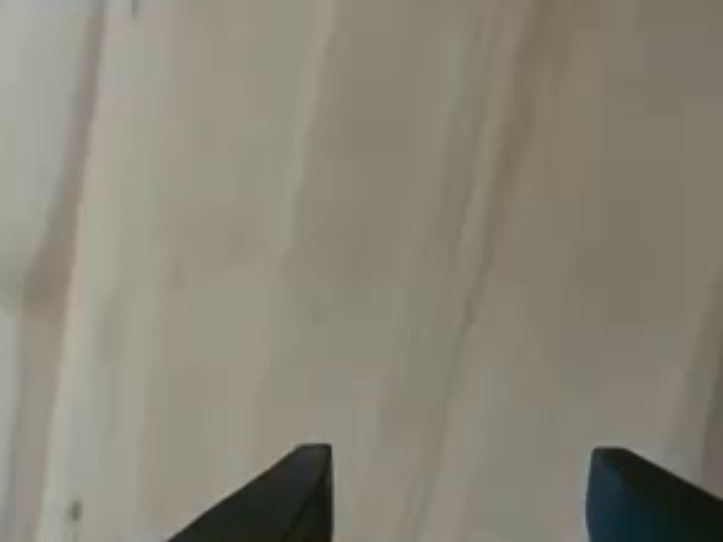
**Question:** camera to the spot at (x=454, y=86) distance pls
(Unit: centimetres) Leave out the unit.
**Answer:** 26.3

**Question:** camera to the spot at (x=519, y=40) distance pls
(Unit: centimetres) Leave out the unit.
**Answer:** 25.4

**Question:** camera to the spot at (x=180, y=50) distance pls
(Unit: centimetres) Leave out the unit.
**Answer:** 30.2

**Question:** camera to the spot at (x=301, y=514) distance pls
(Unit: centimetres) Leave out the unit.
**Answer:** 8.1

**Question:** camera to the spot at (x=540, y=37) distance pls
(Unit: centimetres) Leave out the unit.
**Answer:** 25.2

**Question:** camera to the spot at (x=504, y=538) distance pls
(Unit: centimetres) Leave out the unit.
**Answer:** 26.7

